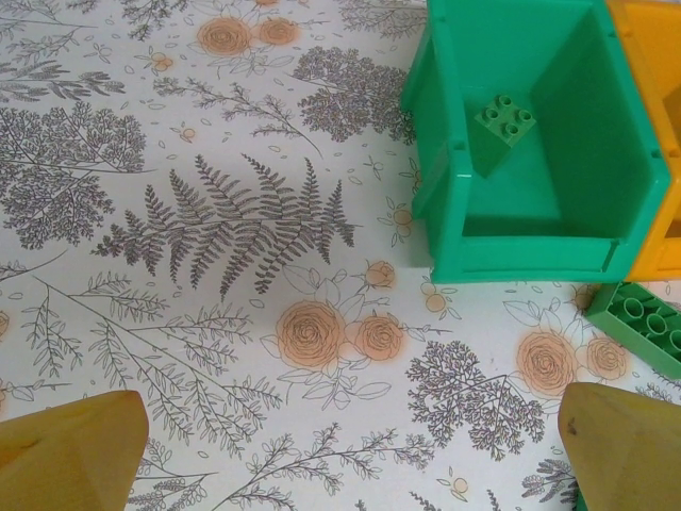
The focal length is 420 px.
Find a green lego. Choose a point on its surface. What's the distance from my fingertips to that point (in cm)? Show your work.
Where the fingertips would meet: at (352, 407), depth: about 9.4 cm
Green lego: at (502, 122), depth: about 26.8 cm
Ahead = object depth - fingertip depth = 26.8 - 9.4 = 17.4 cm
Right of the fingertips: about 10.1 cm
Down from the fingertips: about -12.1 cm
Total distance = sqrt(ahead^2 + right^2 + down^2) = sqrt(17.4^2 + 10.1^2 + (-12.1)^2) = 23.5 cm
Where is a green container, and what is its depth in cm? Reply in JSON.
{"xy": [551, 197], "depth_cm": 29.8}
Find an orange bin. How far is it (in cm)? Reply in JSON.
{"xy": [649, 26], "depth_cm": 27.9}
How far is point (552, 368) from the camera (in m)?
0.254
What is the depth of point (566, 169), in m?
0.288
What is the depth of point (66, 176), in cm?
26.1
